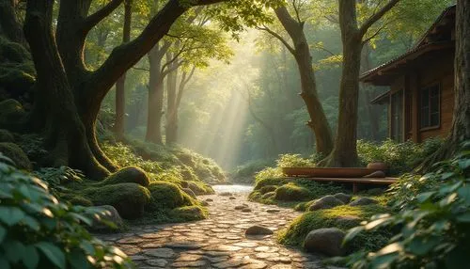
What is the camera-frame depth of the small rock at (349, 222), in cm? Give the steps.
Edges: (336, 221), (361, 221)
True span parallel to the image plane ≈ 33.8 cm
Apparent span = 361 - 336 = 25 px
Focal length ≈ 420 px
Distance from the camera = focal length × true span / apparent span = 420 × 33.8 / 25 = 567.8 cm
